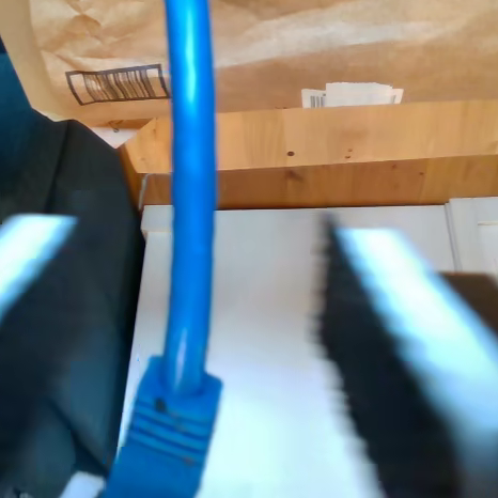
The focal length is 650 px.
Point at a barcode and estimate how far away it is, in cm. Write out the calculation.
Position in the image: (129, 83)
Opposite edges: (71, 89), (163, 81)
Size in pixels = sqrt((163 - 71)^2 + (89 - 81)^2) = 92 px
Real size ≈ 7.0 cm
Depth = focal length * real size / size in pixels = 650 * 7.0 / 92 = 49.5 cm
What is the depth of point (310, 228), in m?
2.00
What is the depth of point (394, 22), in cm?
42.2
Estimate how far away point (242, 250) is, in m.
1.99
